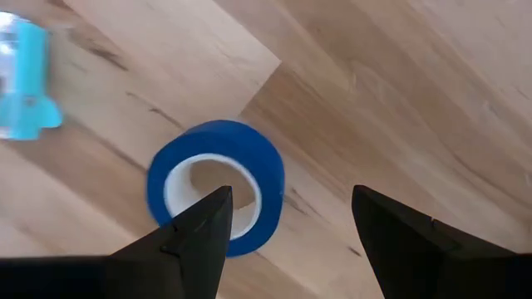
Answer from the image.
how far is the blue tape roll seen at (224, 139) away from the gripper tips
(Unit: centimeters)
3.8cm.

